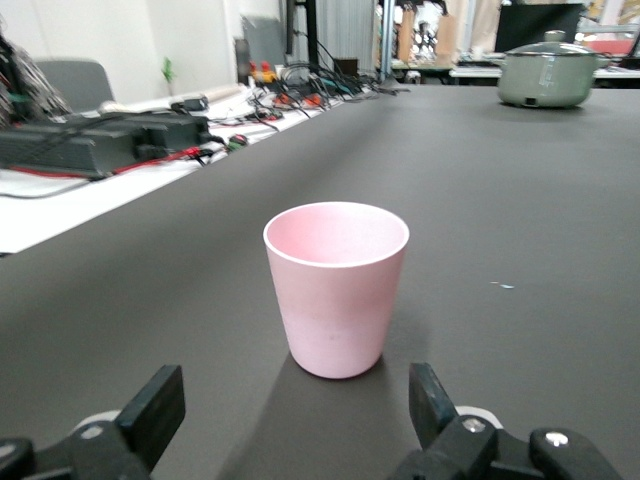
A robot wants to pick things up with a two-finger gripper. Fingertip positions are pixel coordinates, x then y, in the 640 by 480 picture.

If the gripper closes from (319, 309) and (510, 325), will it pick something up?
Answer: No

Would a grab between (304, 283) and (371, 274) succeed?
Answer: No

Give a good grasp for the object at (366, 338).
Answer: [[254, 275], [418, 275]]

